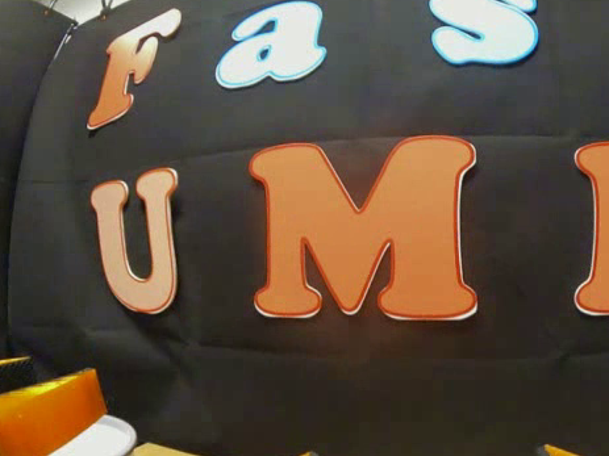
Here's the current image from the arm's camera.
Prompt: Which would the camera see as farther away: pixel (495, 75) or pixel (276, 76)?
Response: pixel (276, 76)

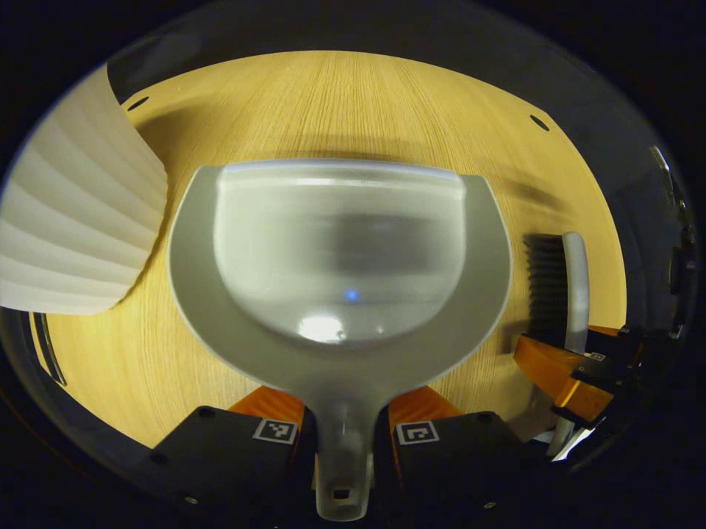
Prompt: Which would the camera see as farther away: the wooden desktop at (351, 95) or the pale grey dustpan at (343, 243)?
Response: wooden desktop

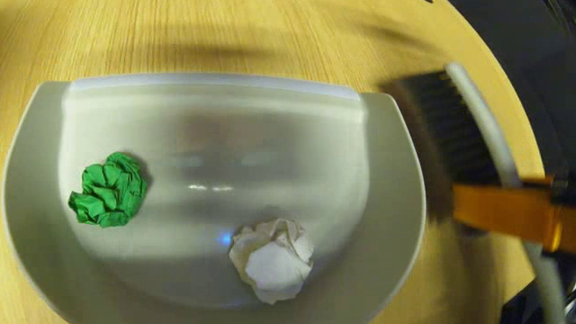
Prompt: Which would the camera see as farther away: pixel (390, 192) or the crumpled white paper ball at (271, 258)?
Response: pixel (390, 192)

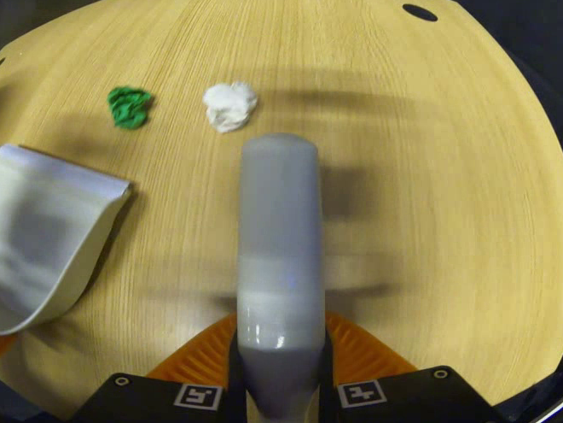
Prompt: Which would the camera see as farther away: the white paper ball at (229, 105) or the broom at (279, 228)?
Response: white paper ball

